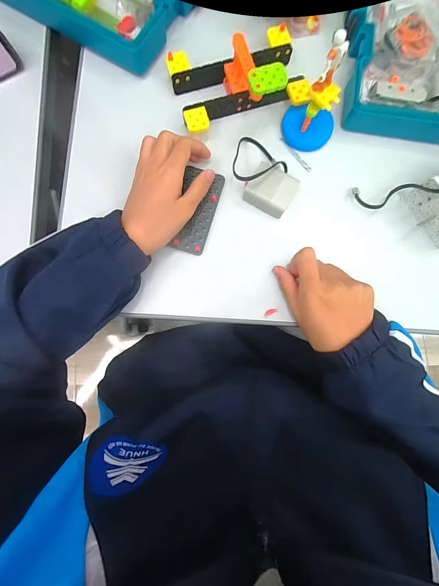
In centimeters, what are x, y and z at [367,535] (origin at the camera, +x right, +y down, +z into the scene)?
(10.7, 17.5, 19.1)

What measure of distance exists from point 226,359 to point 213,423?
0.378ft

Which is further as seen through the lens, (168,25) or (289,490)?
(168,25)

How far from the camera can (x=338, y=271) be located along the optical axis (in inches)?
11.12

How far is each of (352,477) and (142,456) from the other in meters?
0.194

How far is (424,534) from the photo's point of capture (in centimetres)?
19.3

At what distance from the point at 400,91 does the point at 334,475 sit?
0.405 m

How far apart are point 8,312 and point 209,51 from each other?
0.395 metres

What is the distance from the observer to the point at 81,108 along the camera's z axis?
326 millimetres

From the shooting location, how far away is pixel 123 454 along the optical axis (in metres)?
0.254

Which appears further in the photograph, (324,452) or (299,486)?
(324,452)

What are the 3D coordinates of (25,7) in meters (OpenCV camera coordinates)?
(-0.230, -0.338, 0.314)

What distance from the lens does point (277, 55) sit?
1.055ft

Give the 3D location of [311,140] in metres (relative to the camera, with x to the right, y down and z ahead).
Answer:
(0.113, -0.186, 0.323)

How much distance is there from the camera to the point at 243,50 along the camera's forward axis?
0.279 m

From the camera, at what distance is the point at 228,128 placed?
1.083 feet

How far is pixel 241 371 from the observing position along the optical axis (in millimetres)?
366

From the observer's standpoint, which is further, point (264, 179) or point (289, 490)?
point (264, 179)

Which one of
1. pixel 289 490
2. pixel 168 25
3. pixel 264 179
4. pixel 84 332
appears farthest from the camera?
pixel 168 25

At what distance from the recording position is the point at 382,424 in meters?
0.260

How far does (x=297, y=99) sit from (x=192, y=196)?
0.178 meters

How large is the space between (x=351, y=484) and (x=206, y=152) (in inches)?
14.15

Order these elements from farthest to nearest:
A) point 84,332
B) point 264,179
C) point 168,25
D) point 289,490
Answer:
point 168,25
point 264,179
point 84,332
point 289,490
